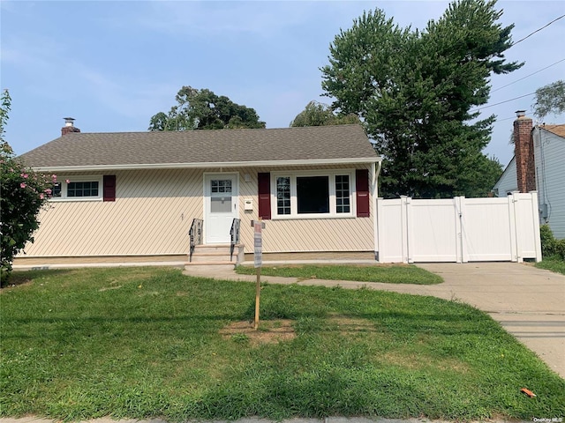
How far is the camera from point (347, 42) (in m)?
23.9

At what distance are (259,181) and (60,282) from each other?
223 inches

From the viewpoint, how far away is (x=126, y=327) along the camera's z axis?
184 inches

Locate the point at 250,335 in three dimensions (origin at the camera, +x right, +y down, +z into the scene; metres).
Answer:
(-0.39, 1.49, 4.39)

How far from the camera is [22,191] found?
7.45m

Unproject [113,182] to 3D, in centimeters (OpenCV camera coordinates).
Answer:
(-509, -86, 1098)

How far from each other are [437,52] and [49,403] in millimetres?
20944

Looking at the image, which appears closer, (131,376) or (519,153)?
(131,376)

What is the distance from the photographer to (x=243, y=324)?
4754mm

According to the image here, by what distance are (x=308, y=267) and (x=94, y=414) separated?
21.9 ft

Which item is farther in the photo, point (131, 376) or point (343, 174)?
point (343, 174)

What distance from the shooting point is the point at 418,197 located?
67.6 ft

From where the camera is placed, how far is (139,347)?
13.3ft

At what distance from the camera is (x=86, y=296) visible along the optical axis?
6281 mm

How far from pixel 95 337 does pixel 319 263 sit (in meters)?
6.45

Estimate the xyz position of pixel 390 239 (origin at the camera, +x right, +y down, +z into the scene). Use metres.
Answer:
(3.01, 0.77, 10.14)

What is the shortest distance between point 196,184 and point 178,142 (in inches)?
104

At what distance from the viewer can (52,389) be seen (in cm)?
325

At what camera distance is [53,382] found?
3363 millimetres

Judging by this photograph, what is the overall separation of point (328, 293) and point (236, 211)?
5.46 meters

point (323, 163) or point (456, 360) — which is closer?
point (456, 360)

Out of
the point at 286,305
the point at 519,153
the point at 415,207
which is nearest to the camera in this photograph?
the point at 286,305

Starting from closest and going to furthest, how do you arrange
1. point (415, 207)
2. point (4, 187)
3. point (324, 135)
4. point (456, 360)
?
point (456, 360) < point (4, 187) < point (415, 207) < point (324, 135)
